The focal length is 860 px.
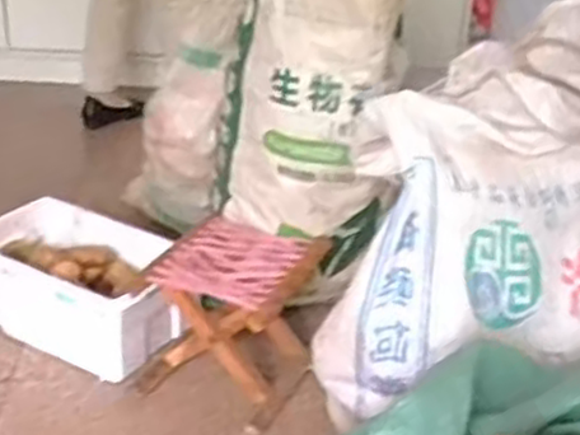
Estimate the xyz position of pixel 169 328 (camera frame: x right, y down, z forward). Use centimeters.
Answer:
(-22.5, 20.9, 164.4)

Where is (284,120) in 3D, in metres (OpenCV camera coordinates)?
(-0.009, -0.164, 1.464)

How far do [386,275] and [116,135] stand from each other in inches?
79.38

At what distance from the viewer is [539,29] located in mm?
821

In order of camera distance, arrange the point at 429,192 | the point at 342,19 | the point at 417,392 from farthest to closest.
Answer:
the point at 342,19 > the point at 429,192 > the point at 417,392

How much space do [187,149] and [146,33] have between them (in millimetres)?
859

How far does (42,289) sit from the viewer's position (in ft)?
5.258

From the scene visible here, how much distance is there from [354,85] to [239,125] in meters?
0.234

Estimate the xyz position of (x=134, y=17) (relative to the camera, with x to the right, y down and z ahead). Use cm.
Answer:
(-43.9, -56.7, 248.1)

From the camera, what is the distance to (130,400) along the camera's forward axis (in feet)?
4.952

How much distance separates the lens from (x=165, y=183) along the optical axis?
1.894 meters

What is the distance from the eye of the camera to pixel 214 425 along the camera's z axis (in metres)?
1.461

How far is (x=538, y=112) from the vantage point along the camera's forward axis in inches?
30.43

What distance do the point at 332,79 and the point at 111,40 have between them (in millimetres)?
1300

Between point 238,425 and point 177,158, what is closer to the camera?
point 238,425

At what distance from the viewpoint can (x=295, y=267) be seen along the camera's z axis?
1473mm

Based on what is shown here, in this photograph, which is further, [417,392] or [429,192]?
[429,192]

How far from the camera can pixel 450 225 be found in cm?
78.7

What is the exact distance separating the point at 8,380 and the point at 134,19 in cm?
127.4

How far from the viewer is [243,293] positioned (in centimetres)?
139.9

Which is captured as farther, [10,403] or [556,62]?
[10,403]

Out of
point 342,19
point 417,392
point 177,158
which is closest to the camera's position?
point 417,392

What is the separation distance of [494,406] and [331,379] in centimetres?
26.5
